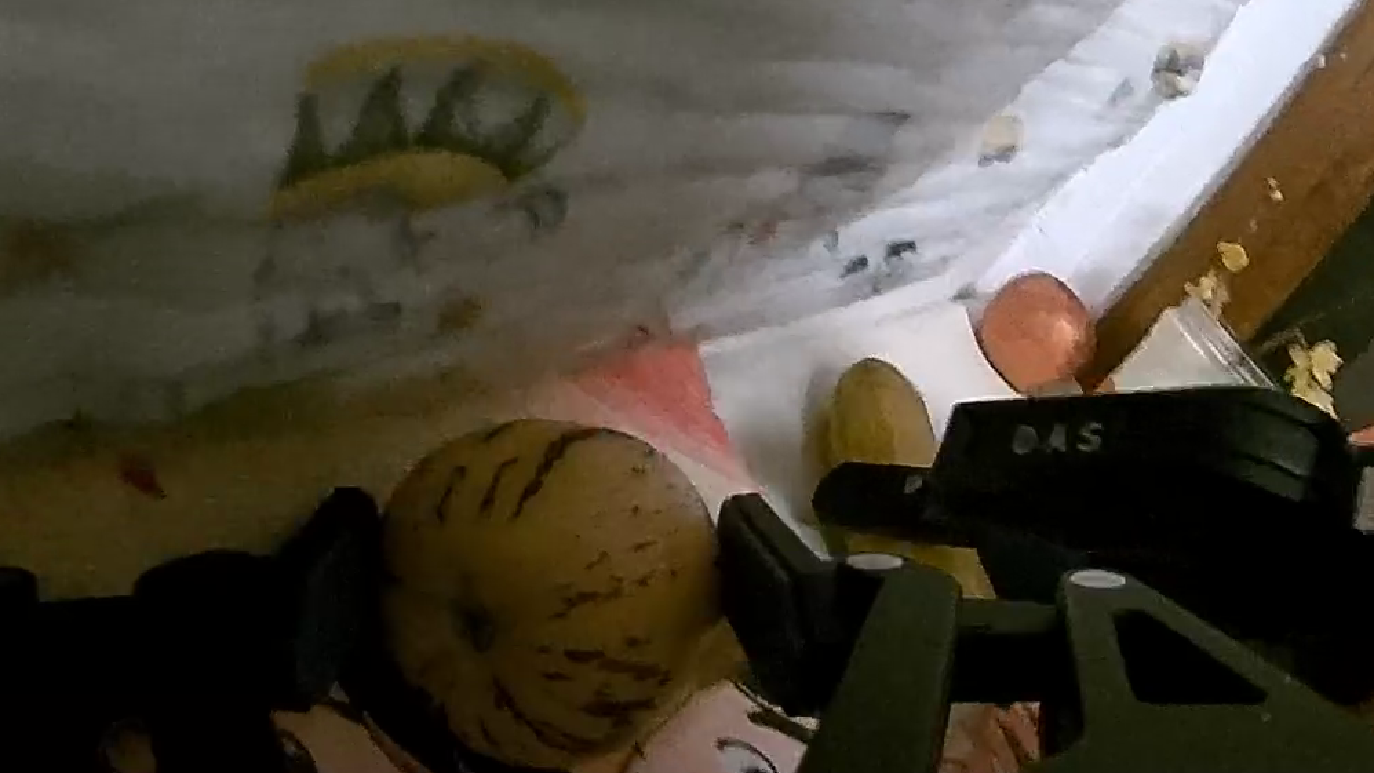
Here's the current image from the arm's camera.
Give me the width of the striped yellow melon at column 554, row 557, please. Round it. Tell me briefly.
4 cm

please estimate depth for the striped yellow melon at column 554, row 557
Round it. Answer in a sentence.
It's roughly 12 cm from the lens.

